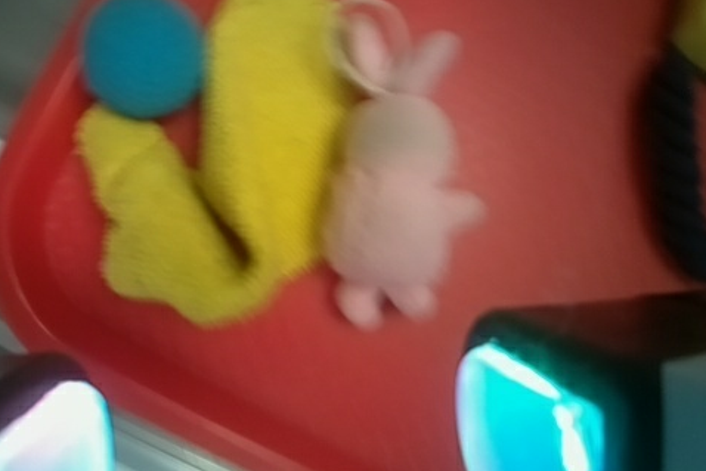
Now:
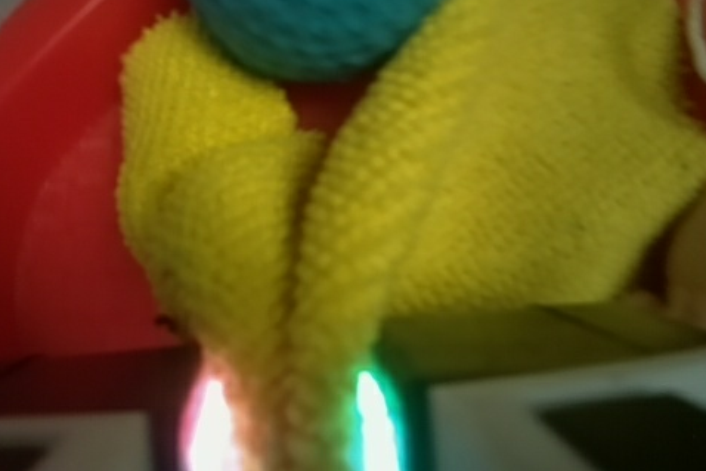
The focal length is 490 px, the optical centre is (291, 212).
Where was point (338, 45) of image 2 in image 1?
[178, 96]
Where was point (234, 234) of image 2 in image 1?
[157, 191]
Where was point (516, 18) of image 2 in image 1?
[260, 55]
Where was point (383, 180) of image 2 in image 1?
[214, 150]
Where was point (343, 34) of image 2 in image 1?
[178, 91]
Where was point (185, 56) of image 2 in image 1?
[109, 115]
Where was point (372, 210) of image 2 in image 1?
[212, 164]
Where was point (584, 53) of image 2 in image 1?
[301, 60]
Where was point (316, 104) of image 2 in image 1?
[180, 119]
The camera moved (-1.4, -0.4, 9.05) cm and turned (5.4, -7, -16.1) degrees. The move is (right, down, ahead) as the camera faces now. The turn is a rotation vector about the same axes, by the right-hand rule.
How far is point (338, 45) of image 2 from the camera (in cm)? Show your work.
In image 1: (178, 96)
Lens distortion: small
With the camera's turn undone = (178, 96) rotated by (-5.4, 7, 16.1) degrees = (269, 127)
Parallax in y = 127 - 45 = 82 px
Pixels from centre = 127 - 212 = -85 px
Depth = (focal length × move down - pixels from centre × move ahead) / parallax = (490 × (-0.4) - (-85) × 9.05) / 82 = (-196 - (-769.25)) / 82 = 573.25 / 82 = 7.0 cm
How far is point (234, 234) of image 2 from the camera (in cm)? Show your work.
In image 1: (157, 191)
Lens distortion: small
With the camera's turn undone = (157, 191) rotated by (-5.4, 7, 16.1) degrees = (223, 209)
Parallax in y = 209 - 234 = -25 px
Pixels from centre = 209 - 212 = -3 px
Depth = (focal length × move down - pixels from centre × move ahead) / parallax = (490 × (-0.4) - (-3) × 9.05) / (-25) = (-196 - (-27.15)) / (-25) = -168.85 / (-25) = 6.8 cm
